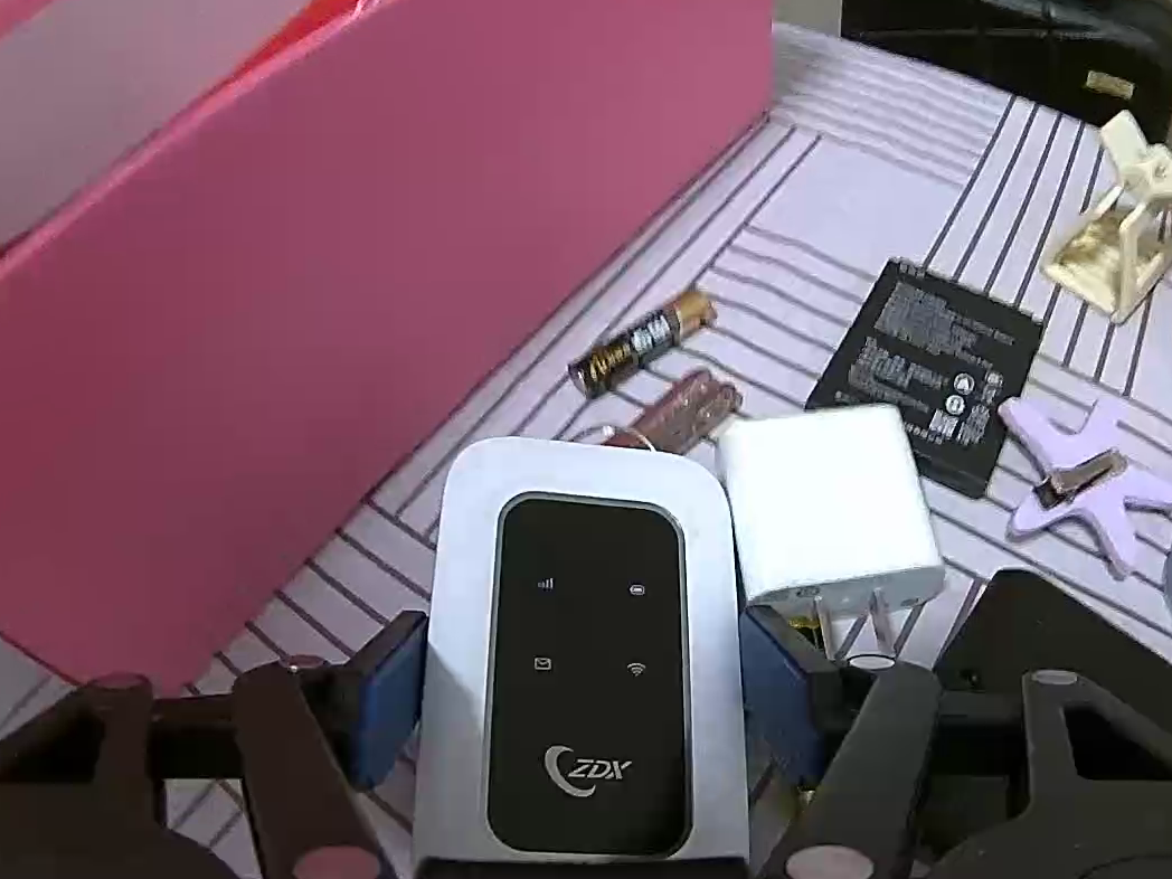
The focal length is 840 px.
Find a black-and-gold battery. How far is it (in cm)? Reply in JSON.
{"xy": [643, 343], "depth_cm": 21.4}
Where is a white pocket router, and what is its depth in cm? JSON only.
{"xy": [587, 651], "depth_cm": 12.5}
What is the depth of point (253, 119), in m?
0.125
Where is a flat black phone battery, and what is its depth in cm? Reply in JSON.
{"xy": [928, 371], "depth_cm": 20.1}
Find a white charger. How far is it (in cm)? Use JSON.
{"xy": [828, 506], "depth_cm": 17.0}
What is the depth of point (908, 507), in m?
0.168
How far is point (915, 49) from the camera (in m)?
0.705
